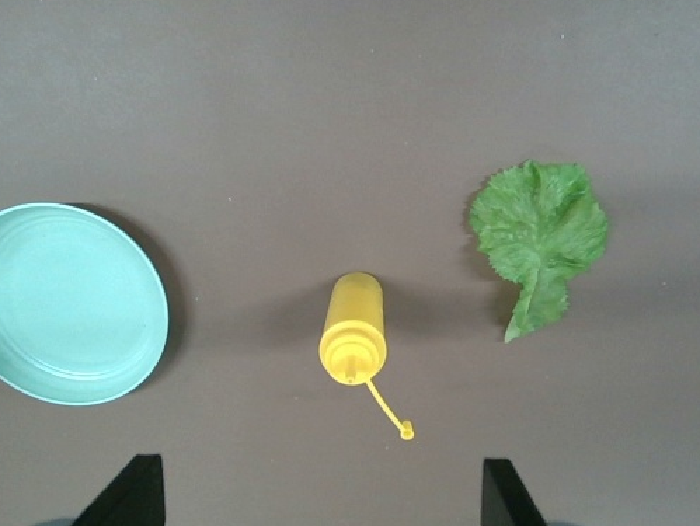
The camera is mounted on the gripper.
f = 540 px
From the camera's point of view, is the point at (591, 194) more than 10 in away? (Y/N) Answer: Y
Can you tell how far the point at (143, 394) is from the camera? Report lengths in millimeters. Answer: 552 mm
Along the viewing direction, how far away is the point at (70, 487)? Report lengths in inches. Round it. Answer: 23 in
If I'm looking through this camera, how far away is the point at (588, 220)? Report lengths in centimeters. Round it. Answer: 47 cm
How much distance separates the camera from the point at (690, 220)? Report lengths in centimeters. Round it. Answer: 48 cm
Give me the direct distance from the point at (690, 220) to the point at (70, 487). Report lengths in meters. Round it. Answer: 0.68 m
